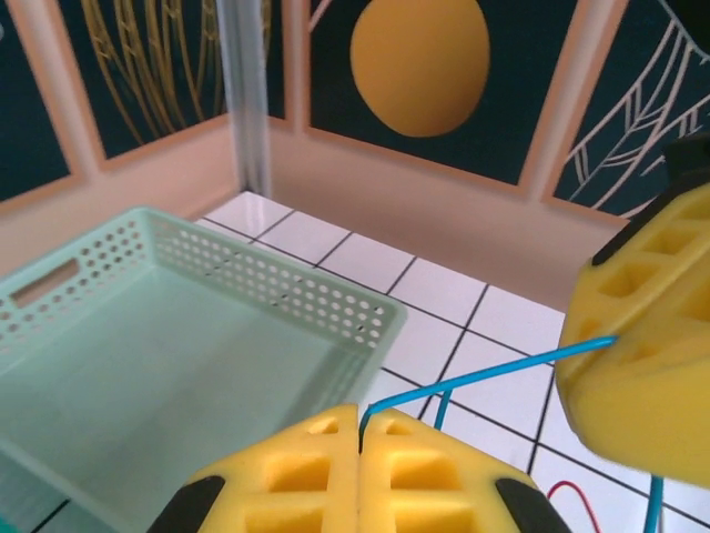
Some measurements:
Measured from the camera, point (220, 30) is 58.7 centimeters away.
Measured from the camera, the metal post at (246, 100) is 65.0 centimeters away.
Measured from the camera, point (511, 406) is 41.8 centimeters away.
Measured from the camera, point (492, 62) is 48.1 centimeters away.
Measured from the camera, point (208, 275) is 50.3 centimeters away.
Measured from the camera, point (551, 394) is 43.2 centimeters away.
